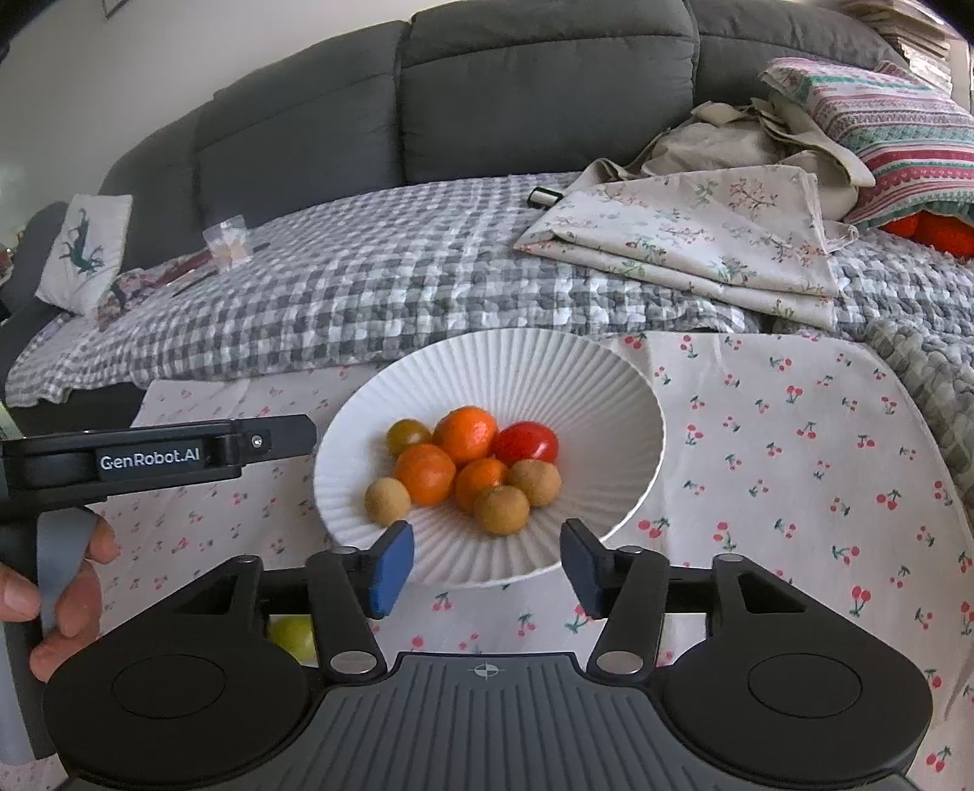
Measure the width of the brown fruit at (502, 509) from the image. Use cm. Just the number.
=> 2.8
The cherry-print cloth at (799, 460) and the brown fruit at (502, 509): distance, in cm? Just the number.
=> 19.2
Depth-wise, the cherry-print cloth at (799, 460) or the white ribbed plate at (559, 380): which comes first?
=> cherry-print cloth
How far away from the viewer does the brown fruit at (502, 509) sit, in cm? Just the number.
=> 22.5
